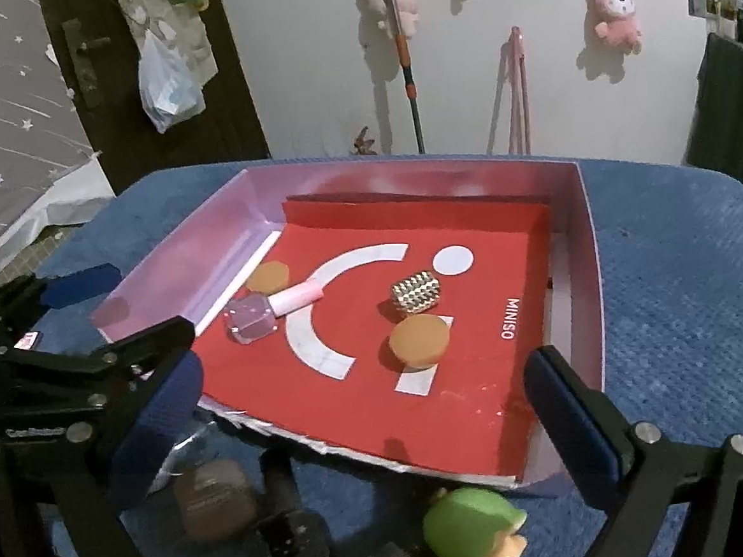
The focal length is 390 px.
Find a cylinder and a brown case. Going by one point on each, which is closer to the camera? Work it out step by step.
Cylinder: pixel (415, 293), depth ≈ 26.3 cm
Brown case: pixel (215, 497), depth ≈ 17.0 cm
Depths: 17.0 < 26.3
Answer: brown case
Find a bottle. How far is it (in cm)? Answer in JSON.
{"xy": [266, 312], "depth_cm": 28.1}
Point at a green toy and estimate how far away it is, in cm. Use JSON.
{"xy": [473, 522], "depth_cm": 12.6}
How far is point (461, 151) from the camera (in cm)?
146.4
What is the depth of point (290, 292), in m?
0.299
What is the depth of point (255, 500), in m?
0.171
